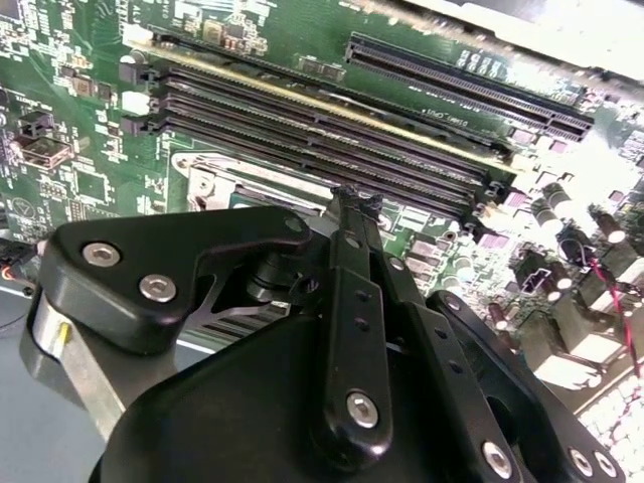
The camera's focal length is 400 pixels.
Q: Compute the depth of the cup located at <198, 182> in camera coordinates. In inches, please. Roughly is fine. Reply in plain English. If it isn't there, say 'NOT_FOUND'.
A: NOT_FOUND
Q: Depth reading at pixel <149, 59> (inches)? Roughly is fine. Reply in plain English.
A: Seen from the camera, pixel <149, 59> lies at a depth of 6 inches.
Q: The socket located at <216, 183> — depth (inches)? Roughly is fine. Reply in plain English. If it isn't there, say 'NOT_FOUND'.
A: The socket located at <216, 183> is at a depth of 7 inches.
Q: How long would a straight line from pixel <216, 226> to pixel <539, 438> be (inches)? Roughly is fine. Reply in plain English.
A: The Euclidean distance from pixel <216, 226> to pixel <539, 438> measures 3 inches.
